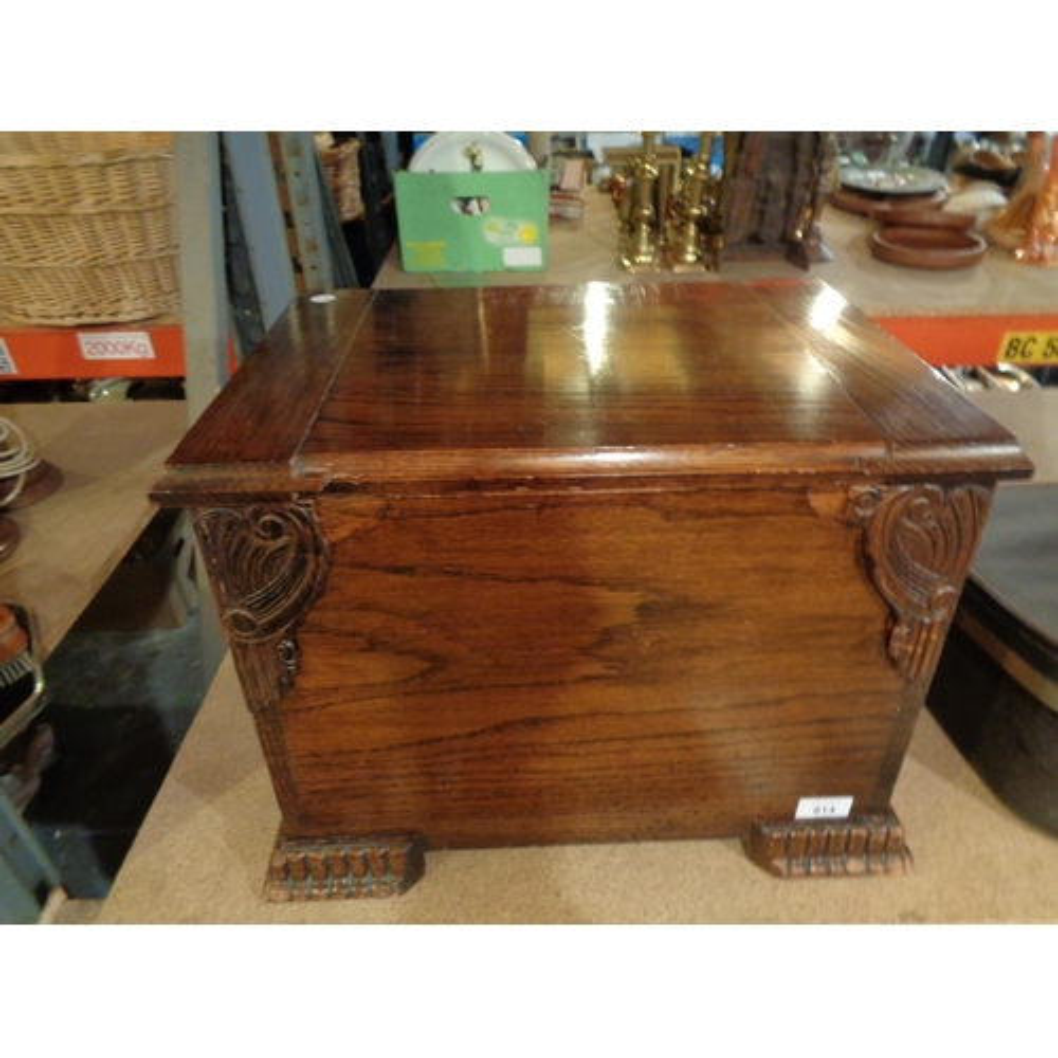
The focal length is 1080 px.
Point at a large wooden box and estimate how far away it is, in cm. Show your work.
Location: (587, 568)
Edge pixels: (219, 587), (974, 542)
Span in the image = √((974 - 219)² + (587 - 542)²) = 756 px
Actual span ≈ 46.2 cm
Distance from the camera = focal length · actual span / span in the image = 1080 · 46.2 / 756 = 66.0 cm
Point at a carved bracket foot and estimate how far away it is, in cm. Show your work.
Location: (830, 847)
Edge pixels: (745, 849), (906, 847)
Span in the image = √((906 - 745)² + (849 - 847)²) = 161 px
Actual span ≈ 10.8 cm
Distance from the camera = focal length · actual span / span in the image = 1080 · 10.8 / 161 = 72.4 cm
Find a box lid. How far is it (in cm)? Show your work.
Location: (580, 394)
Edge pixels: (199, 420), (999, 426)
Span in the image = √((999 - 199)² + (426 - 420)²) = 800 px
Actual span ≈ 49.0 cm
Distance from the camera = focal length · actual span / span in the image = 1080 · 49.0 / 800 = 66.2 cm
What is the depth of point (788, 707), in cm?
68.5
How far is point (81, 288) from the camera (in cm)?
97.4
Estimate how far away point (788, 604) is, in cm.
65.1
